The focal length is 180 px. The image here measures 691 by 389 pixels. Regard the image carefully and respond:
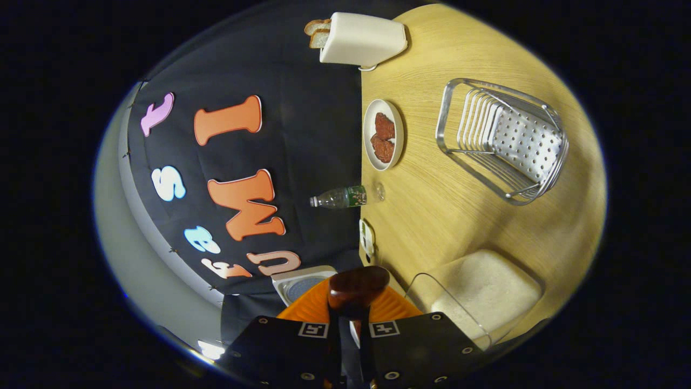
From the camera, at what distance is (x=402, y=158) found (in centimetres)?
39.6

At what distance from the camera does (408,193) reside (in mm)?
405

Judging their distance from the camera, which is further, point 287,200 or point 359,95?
point 287,200

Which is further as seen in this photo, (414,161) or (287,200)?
(287,200)

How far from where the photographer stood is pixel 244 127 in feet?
1.746

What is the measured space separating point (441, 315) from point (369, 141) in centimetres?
52.5

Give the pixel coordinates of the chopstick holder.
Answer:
(502, 140)

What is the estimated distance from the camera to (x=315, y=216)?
2.651 feet

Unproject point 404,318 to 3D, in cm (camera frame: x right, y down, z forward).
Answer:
(3.0, 7.2, 6.8)

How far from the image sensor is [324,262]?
99.0cm

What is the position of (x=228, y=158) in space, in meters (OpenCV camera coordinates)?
(-0.482, -0.183, 0.568)

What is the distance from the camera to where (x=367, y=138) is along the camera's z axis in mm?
508

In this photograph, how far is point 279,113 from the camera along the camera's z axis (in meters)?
0.543

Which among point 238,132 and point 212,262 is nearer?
point 238,132

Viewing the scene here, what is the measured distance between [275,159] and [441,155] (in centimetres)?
58.4

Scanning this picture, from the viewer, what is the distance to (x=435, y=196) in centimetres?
30.2

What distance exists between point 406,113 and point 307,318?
40.8 centimetres

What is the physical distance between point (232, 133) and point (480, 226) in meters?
0.796

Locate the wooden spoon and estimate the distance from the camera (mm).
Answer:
[357,289], 83 mm
